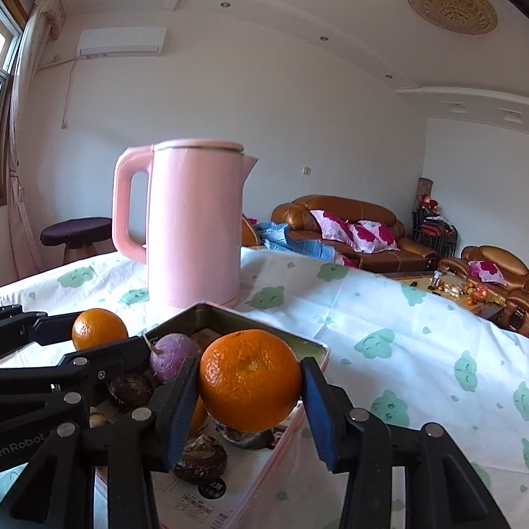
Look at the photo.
### If you wanted to hide one of these under the other, which would go on top, the kettle at pixel 193,233 or the dimpled round orange at pixel 250,378?
the kettle

### Which of the kettle at pixel 193,233 or the dimpled round orange at pixel 250,378 survives longer if the picture is cropped downward from its top?
the dimpled round orange

### If I'm setting the kettle at pixel 193,233 down, will it need less room than the dimpled round orange at pixel 250,378?
no

